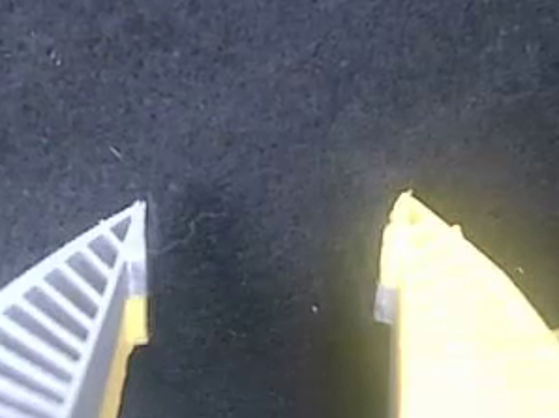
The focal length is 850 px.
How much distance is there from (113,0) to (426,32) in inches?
1.96

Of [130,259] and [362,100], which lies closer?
[130,259]

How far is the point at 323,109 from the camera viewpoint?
0.442 ft

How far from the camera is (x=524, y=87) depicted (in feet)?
0.455

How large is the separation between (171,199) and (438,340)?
0.169ft

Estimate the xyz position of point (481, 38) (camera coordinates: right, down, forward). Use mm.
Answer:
(32, -27, 137)

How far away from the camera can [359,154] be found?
0.448 feet

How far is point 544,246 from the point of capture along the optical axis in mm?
143

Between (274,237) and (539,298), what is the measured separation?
0.147 ft

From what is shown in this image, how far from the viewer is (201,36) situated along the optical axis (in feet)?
0.428

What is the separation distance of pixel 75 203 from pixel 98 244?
0.021 metres

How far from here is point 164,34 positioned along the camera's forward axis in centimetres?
13.0

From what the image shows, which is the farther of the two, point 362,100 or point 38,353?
point 362,100

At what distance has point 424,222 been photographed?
0.121 meters

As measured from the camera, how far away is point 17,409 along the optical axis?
86 millimetres

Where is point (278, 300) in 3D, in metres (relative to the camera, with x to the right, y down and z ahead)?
(0.000, 0.014, 0.138)

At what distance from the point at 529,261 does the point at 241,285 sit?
4.7 cm

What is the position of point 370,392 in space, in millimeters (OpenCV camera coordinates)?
(14, 29, 142)

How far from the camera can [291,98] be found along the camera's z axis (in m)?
0.134

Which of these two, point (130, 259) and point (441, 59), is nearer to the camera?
point (130, 259)

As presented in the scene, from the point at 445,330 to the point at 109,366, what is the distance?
39mm
